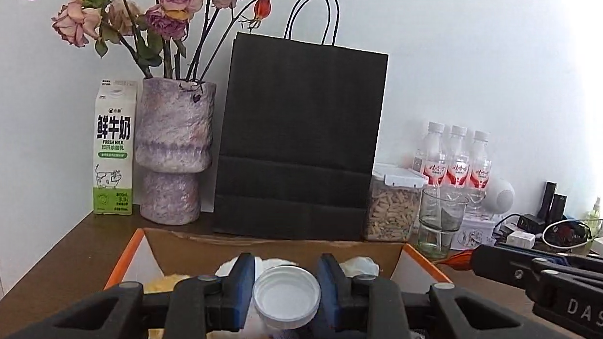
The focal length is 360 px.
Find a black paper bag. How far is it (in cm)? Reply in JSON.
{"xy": [302, 112], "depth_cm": 57.6}
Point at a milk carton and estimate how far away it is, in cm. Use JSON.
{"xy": [116, 97], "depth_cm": 55.1}
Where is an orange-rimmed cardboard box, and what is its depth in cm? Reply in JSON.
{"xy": [154, 254], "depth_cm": 39.1}
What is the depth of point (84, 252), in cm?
44.3
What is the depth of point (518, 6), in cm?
66.9
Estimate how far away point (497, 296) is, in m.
0.46
